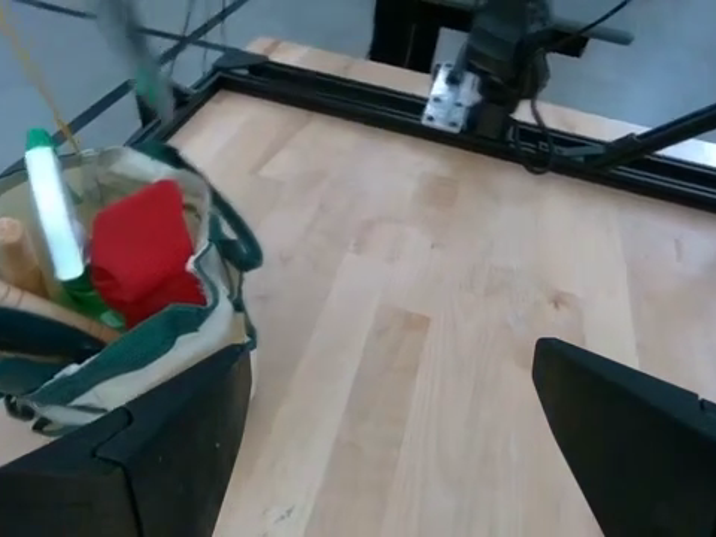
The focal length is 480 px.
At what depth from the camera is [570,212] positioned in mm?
567

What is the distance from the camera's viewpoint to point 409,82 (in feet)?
2.357

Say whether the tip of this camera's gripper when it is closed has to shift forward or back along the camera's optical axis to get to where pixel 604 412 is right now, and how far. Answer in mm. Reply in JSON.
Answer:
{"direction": "back", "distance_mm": 27}

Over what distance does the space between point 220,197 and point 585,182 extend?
47.8cm

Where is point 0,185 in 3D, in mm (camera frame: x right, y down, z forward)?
(-213, -49, 280)

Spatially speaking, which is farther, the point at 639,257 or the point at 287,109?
the point at 287,109

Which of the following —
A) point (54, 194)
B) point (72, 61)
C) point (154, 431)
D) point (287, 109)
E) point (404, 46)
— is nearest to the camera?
point (154, 431)

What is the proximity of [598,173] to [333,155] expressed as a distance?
1.083ft

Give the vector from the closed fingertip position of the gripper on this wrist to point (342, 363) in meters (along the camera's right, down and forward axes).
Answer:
(-0.020, 0.057, 0.285)

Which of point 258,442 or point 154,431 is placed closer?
point 154,431

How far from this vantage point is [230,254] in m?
0.286

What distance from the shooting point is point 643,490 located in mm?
75

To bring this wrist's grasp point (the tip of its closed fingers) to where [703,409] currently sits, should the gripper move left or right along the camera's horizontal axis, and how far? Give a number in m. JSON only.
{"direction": "right", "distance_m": 0.044}

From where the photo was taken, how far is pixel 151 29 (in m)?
2.669

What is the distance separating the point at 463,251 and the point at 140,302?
32.9cm

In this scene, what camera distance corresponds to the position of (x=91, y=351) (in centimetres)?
25.5

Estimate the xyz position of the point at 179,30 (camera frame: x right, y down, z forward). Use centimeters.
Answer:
(-100.2, -133.7, 268.2)

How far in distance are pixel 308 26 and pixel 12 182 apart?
2916mm

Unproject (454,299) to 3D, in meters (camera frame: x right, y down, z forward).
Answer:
(0.090, 0.029, 0.456)

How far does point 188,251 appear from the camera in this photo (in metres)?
0.277

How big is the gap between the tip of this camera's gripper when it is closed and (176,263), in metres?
0.197

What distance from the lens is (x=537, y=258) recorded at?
0.508 m

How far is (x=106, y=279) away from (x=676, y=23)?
419.8 cm

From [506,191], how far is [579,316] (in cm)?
18.4

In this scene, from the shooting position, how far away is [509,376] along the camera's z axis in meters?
0.406

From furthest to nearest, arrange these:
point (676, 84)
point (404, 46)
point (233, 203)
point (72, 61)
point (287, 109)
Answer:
point (676, 84), point (72, 61), point (404, 46), point (287, 109), point (233, 203)

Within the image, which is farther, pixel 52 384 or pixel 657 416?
pixel 52 384
